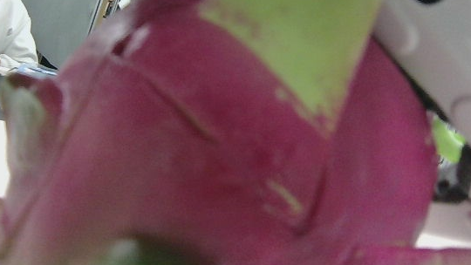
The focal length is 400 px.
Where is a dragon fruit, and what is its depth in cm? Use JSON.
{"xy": [229, 144], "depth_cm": 6.9}
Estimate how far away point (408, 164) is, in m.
0.084
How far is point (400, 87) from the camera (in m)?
0.086
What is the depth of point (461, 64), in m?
0.079
